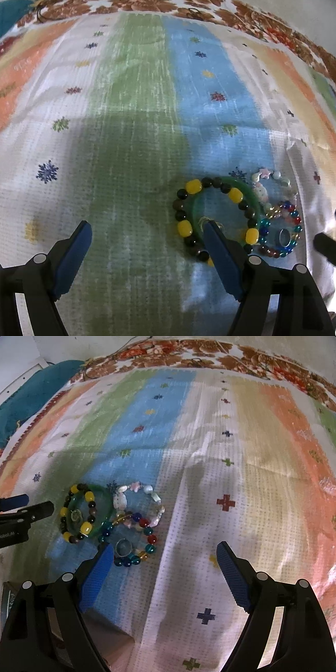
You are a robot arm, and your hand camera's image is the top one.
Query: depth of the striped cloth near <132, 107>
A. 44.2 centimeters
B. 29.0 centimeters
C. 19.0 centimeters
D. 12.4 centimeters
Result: C
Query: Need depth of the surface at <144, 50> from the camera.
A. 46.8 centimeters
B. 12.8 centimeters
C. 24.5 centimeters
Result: C
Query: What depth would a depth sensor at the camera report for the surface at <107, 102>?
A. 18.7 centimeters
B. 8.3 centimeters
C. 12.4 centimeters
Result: A
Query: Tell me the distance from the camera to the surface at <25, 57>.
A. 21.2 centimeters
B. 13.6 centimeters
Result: A
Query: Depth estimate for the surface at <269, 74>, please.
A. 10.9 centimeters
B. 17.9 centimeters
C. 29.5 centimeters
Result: C
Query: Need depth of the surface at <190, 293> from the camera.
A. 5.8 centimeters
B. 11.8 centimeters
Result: B
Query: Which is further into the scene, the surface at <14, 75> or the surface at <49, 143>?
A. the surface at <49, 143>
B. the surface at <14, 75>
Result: B
